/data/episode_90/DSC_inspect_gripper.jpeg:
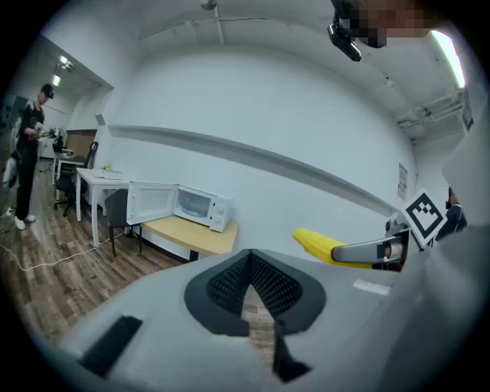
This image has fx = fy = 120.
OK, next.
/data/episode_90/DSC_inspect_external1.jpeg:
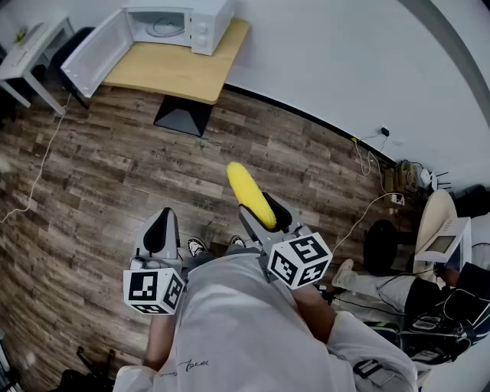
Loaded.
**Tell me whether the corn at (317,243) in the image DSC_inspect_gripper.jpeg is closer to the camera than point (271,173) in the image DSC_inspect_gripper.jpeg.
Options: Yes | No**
Yes

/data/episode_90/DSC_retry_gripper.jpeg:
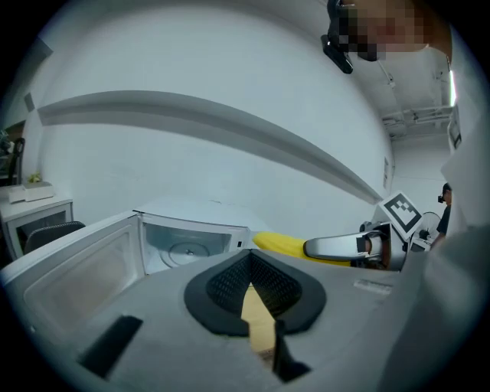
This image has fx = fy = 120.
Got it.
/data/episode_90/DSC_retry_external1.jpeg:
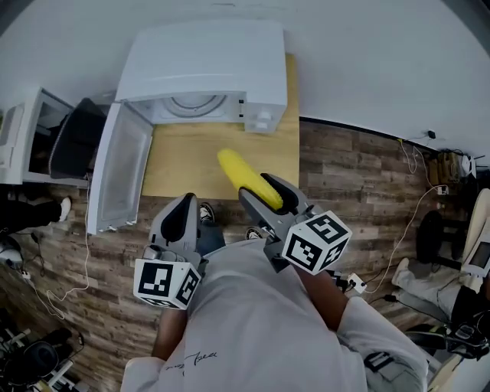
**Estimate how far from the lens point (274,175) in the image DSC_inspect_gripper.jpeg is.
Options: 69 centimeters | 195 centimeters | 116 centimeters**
116 centimeters

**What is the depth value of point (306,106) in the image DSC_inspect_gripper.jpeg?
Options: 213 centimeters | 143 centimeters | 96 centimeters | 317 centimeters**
96 centimeters

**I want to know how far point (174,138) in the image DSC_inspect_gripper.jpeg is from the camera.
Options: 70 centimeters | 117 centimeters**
117 centimeters

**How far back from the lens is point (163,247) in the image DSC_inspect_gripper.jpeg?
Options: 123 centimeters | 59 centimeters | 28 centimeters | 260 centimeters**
123 centimeters

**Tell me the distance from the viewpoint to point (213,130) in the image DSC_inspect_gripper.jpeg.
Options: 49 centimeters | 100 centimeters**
100 centimeters

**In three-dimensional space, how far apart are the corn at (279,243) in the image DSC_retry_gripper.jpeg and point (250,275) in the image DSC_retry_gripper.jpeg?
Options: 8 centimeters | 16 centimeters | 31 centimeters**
8 centimeters

